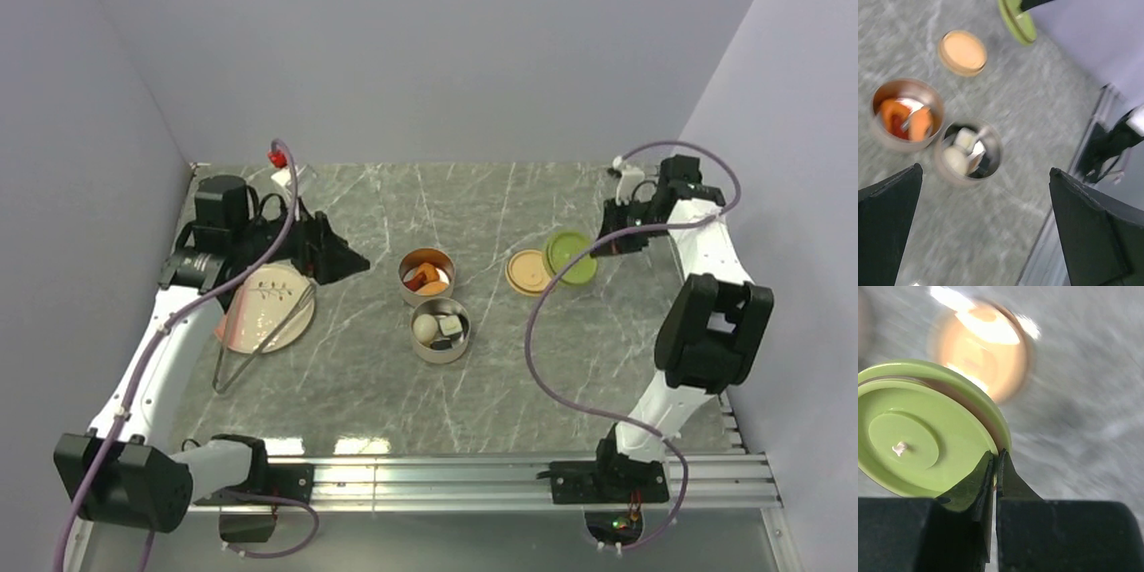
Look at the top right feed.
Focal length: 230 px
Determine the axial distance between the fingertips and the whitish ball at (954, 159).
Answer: 15.0 centimeters.
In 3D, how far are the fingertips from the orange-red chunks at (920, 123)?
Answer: 28.9 centimeters.
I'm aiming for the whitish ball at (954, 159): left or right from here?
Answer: Left.
